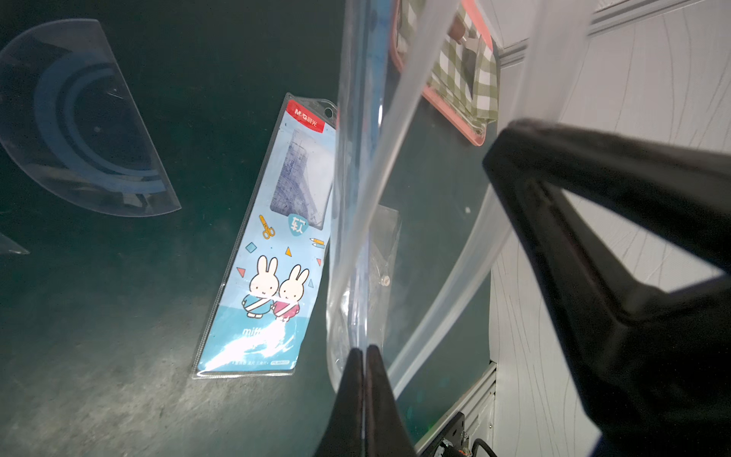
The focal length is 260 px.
Q: How long would a straight line from the spot at pixel 303,77 to the spot at pixel 87,394 be (mm)? A rough figure will do. Number only.
A: 257
Q: Is the camera more than 79 mm away from the spot at pixel 82,98?
A: yes
Q: I'm wondering how far the spot at pixel 70,131 is from the spot at pixel 262,415. (Unit: mm) A rough figure will do. Number only.
A: 229
Q: The spot at pixel 303,77 is less than 200 mm from camera, true?
A: no
Q: What's the camera's distance to the spot at pixel 276,269 (mm)? A rough figure will do. Number only.
A: 215
Q: Need to know the nearer one: the spot at pixel 177,106 or the spot at pixel 70,131.
A: spot at pixel 70,131
